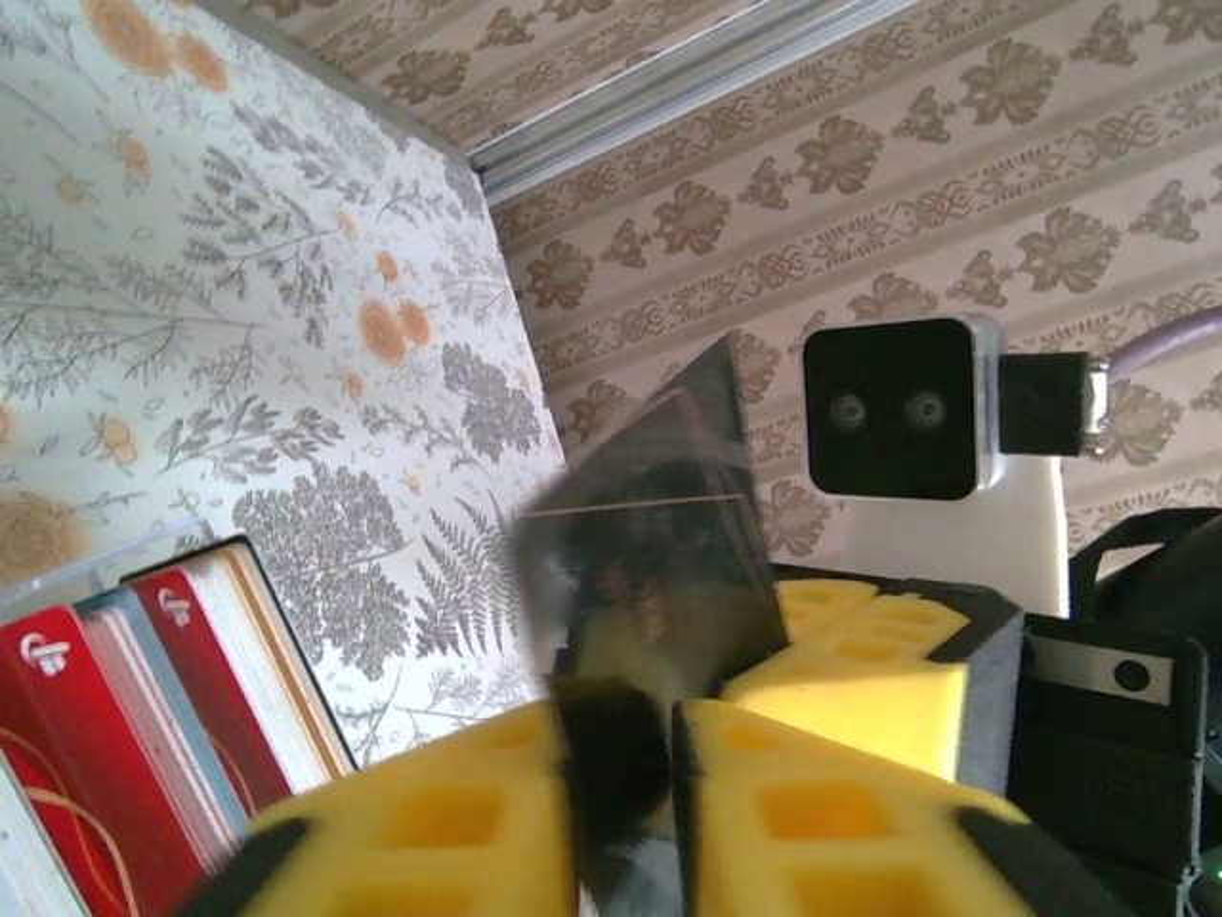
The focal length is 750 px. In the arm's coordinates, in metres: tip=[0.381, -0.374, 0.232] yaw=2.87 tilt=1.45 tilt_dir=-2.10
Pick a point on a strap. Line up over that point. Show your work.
Strap: pixel (1159, 526)
Going straight down, the gripper lands at: (631, 732)
Gap right in the image ≈ 0.133 m
Gap up in the image ≈ 0.097 m
Image right, in the arm's axes = (cos(yaw), sin(yaw)) = (cos(2.87), sin(2.87)) = (-0.963, 0.268)
Image up, in the arm's axes = (-sin(yaw), cos(yaw)) = (-0.268, -0.963)
Move = gap right × image right + gap up × image up = 0.133 × (-0.963, 0.268) + 0.097 × (-0.268, -0.963) = (-0.154, -0.058) m
Target = tip + move = (0.381, -0.374) + (-0.154, -0.058) = (0.227, -0.432) m
Distance to move = √((-0.154)² + (-0.058)²) = 0.165 m
Already lined up (within 0.02 m)? 0.165 ≥ 0.02, so no
